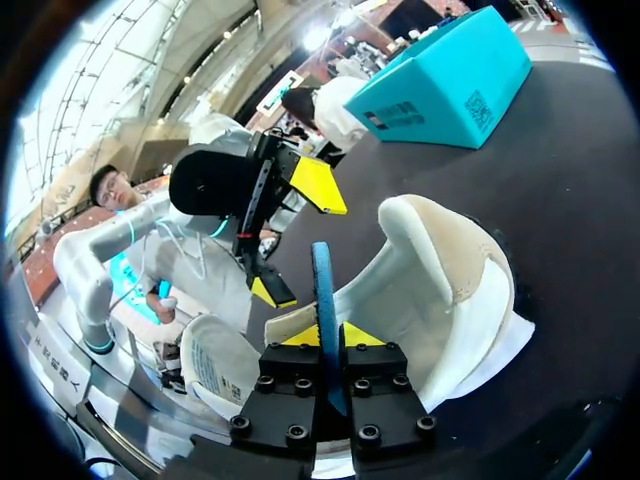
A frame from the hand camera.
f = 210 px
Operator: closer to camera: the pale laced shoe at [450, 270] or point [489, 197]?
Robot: pale laced shoe at [450, 270]
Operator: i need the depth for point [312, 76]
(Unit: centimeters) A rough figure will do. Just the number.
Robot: 460
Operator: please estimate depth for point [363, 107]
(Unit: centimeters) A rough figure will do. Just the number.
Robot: 37
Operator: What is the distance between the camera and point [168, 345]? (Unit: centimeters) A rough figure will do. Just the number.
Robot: 150
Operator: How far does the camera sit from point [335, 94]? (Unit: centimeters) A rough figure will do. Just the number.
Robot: 84
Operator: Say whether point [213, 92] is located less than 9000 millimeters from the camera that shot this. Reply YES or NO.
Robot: YES
